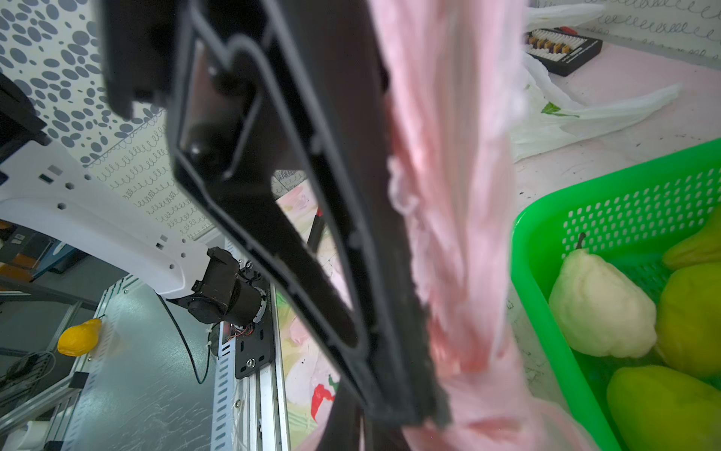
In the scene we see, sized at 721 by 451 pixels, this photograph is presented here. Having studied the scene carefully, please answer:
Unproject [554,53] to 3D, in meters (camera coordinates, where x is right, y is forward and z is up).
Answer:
(0.351, 0.445, 0.276)

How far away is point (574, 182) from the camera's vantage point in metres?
0.336

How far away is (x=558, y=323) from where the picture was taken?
23.0 centimetres

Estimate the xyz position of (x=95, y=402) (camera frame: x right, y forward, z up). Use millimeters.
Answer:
(-535, 517, -348)

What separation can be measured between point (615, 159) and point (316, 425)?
0.502m

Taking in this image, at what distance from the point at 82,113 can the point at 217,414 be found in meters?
0.540

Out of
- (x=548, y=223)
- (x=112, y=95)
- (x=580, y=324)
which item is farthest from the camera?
(x=548, y=223)

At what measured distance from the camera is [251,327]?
433mm

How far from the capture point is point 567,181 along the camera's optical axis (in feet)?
1.113

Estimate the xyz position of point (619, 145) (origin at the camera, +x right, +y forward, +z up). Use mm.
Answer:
(349, 335, 93)

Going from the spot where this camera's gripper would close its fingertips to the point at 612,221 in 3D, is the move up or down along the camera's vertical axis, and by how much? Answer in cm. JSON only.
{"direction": "up", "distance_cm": 5.0}

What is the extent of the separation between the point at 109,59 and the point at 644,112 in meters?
0.510

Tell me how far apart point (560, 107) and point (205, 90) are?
0.465 m

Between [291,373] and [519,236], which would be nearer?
[519,236]

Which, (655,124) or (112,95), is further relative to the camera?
(655,124)

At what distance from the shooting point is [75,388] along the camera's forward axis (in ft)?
1.843

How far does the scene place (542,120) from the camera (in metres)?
0.356

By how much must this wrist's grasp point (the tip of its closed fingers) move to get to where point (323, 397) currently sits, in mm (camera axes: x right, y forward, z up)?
(-45, 239, -168)

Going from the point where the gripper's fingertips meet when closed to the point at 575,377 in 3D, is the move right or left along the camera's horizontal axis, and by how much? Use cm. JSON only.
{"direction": "right", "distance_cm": 14.9}

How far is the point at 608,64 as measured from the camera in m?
0.404

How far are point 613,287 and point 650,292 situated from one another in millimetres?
80

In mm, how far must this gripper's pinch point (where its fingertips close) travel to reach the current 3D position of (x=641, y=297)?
255

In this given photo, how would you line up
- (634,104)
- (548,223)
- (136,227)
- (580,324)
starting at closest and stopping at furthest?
(580,324), (548,223), (136,227), (634,104)

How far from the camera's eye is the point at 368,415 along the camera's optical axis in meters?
0.060

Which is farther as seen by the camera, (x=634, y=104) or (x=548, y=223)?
(x=634, y=104)

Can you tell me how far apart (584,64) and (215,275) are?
0.676 m

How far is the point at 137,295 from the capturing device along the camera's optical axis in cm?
67.0
